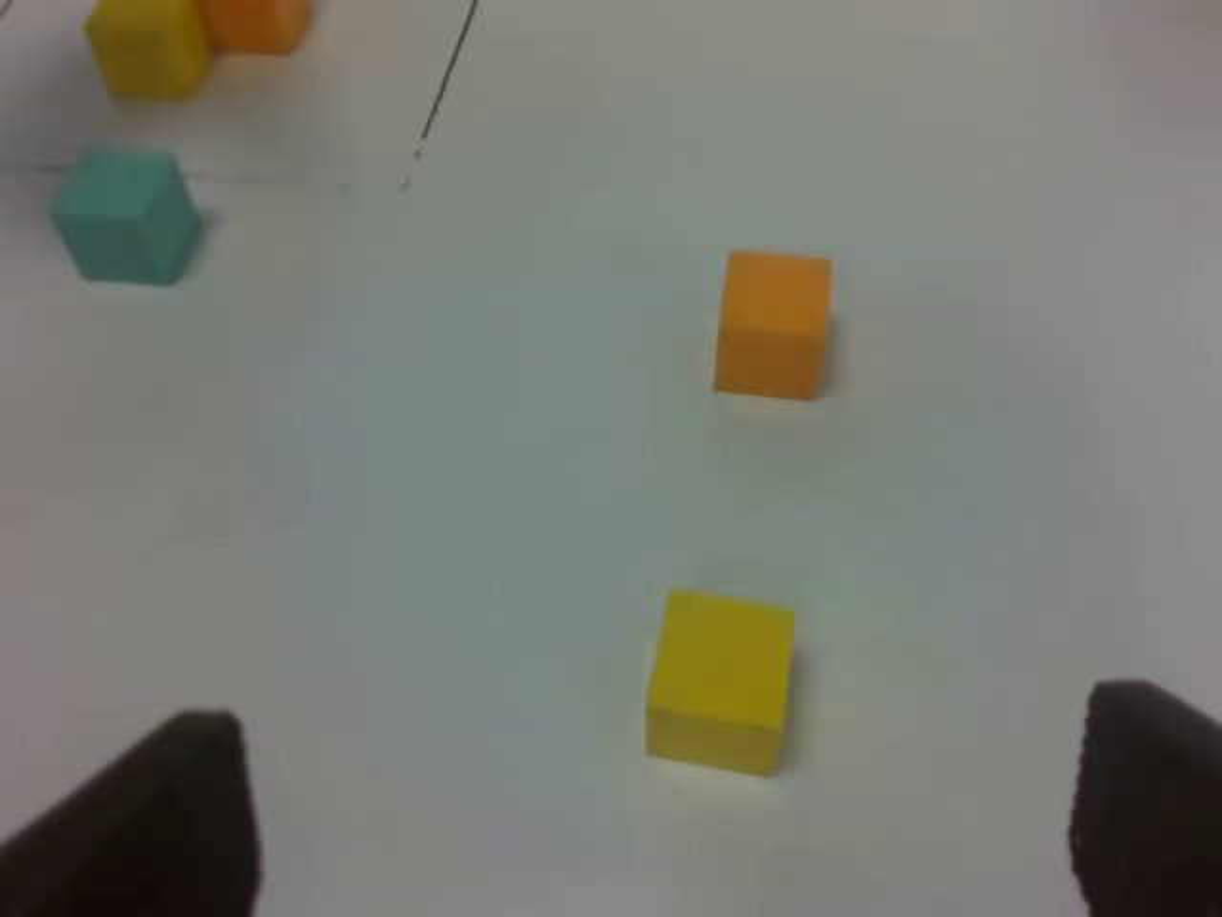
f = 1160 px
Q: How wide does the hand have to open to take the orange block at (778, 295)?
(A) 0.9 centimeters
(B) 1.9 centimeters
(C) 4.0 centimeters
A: (C) 4.0 centimeters
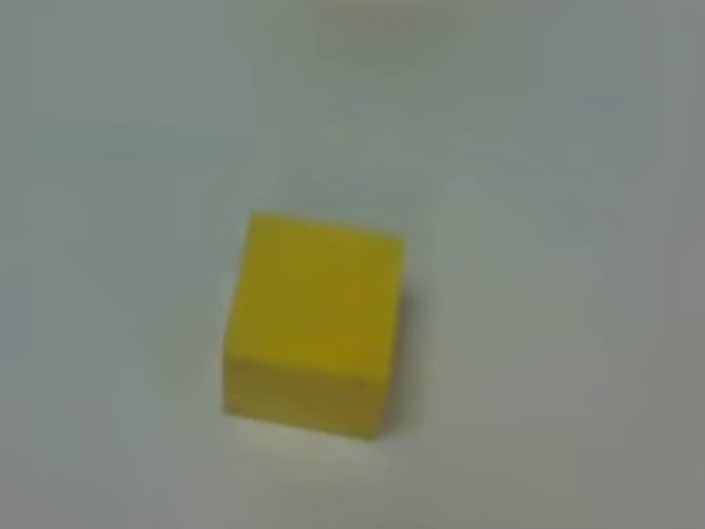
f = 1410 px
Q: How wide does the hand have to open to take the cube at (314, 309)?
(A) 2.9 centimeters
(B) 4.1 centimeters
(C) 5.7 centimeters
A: (B) 4.1 centimeters
